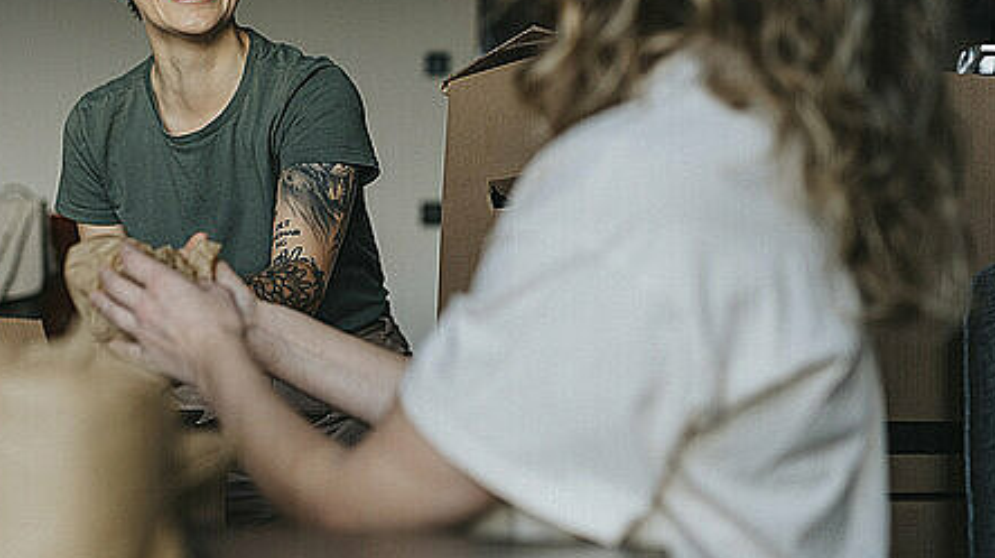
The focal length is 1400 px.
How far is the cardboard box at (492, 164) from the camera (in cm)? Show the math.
Endpoints: (544, 29), (439, 311)
Actual size ~ 35.1 cm
Size in the image = sqrt((544 - 439)**2 + (311 - 29)**2) = 301 px
Depth = focal length * actual size / size in the image = 1400 * 35.1 / 301 = 163.3 cm
